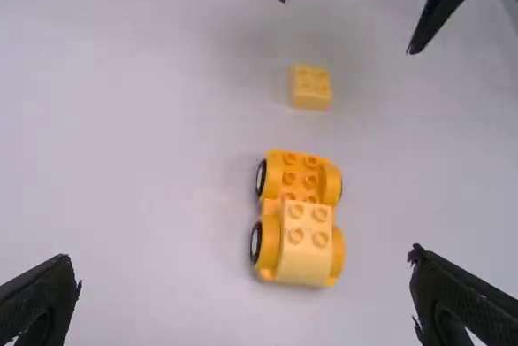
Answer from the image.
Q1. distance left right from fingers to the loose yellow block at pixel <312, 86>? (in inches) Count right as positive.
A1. 2.4

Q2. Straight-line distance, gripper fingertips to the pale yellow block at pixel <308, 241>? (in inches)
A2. 5.1

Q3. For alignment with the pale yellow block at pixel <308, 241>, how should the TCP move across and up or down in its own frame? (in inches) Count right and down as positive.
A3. [1.6, 3.0]

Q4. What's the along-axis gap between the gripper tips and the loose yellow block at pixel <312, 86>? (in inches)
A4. 9.1

